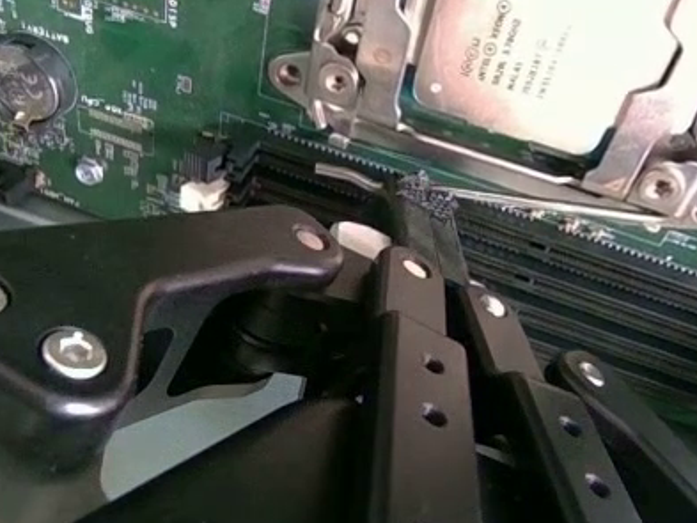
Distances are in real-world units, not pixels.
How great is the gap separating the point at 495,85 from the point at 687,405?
0.102 metres

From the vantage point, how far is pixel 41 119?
17.9cm

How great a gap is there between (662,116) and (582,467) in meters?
0.075

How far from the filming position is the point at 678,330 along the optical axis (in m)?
0.164

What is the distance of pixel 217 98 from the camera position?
0.544 feet

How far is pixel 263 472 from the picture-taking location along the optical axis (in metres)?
0.075

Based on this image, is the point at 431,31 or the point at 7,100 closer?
the point at 431,31

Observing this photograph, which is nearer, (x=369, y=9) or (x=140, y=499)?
(x=140, y=499)

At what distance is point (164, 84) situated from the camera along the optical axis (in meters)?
0.168

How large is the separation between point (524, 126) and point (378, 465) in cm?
8.7

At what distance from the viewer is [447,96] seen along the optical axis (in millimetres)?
139

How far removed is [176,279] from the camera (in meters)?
0.091

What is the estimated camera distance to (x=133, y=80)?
170mm

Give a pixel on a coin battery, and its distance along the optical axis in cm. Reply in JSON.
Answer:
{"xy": [23, 80], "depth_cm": 17.2}

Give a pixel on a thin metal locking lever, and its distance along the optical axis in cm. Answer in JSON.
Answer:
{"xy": [589, 210], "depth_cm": 15.1}

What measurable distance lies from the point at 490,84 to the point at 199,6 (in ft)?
0.216

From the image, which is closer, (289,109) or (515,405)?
(515,405)

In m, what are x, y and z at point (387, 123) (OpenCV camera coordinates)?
(0.008, -0.029, 0.149)

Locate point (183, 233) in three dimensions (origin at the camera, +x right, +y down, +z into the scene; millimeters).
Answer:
(-23, -4, 100)
